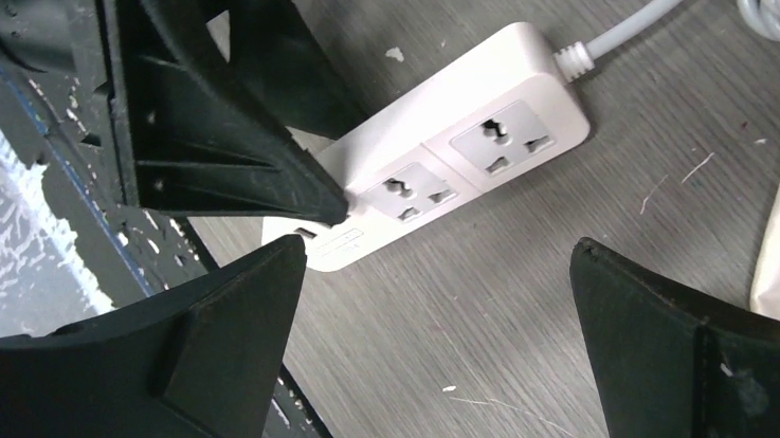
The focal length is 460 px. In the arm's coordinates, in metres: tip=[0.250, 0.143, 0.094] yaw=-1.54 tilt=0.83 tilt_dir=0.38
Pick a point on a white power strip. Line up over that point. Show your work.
White power strip: pixel (490, 117)
Going straight down, the gripper lands at: (497, 208)
Error right in the image ≈ 0.009 m
Error up in the image ≈ 0.042 m
Image right, in the arm's axes = (cos(yaw), sin(yaw)) = (cos(-1.54), sin(-1.54)) = (0.031, -1.000)
Image up, in the arm's axes = (-sin(yaw), cos(yaw)) = (1.000, 0.031)
Move = error right · image right + error up · image up = 0.009 · (0.031, -1.000) + 0.042 · (1.000, 0.031) = (0.042, -0.008) m
Goal = tip + move = (0.250, 0.143) + (0.042, -0.008) = (0.292, 0.135) m
Distance to move = √(0.042² + (-0.008)²) = 0.043 m
Lined up before the move (within 0.02 m)? 0.043 ≥ 0.02, so no
